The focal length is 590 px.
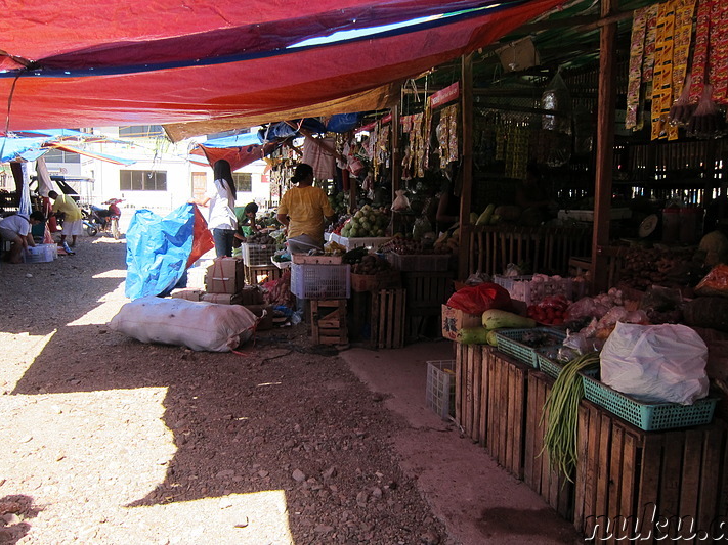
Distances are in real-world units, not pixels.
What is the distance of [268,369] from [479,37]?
3794mm

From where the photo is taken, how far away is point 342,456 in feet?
13.7

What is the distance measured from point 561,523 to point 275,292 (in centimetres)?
667

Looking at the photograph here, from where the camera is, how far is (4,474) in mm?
3890

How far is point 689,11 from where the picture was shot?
385 cm

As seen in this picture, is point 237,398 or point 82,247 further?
point 82,247

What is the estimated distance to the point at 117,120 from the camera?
5704 millimetres

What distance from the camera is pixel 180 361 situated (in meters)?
6.48

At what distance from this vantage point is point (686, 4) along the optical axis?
3872 mm

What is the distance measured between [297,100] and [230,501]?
12.1ft

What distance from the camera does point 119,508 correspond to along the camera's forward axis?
349cm

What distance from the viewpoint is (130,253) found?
32.5 feet

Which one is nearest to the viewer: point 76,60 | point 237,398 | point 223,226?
point 76,60

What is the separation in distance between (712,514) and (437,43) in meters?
3.33

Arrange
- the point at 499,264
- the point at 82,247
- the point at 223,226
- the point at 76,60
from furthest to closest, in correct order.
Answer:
1. the point at 82,247
2. the point at 223,226
3. the point at 499,264
4. the point at 76,60

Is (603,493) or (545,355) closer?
(603,493)

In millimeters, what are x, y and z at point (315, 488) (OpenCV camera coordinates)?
(-304, 1363, 3743)

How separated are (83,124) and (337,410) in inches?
148

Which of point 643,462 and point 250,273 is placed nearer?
point 643,462

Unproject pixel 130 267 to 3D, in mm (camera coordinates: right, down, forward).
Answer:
(-3964, -87, 10041)

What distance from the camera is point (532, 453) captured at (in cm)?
363

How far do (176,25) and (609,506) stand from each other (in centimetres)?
317

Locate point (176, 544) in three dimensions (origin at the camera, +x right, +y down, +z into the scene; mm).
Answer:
(-993, 1444, 3137)
